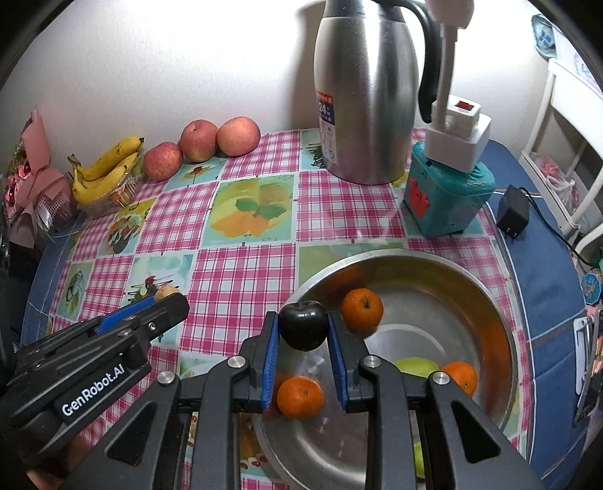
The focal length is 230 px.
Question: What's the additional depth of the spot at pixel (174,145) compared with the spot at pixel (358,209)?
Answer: 8.1cm.

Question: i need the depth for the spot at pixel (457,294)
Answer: 18.3cm.

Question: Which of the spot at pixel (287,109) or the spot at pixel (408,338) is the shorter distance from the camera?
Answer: The spot at pixel (408,338).

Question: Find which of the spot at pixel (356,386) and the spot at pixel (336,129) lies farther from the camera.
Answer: The spot at pixel (336,129).

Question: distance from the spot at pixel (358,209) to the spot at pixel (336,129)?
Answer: 10.0cm.

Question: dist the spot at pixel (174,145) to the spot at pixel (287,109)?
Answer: 22.1cm.

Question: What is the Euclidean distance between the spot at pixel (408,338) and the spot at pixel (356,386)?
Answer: 14.9cm.

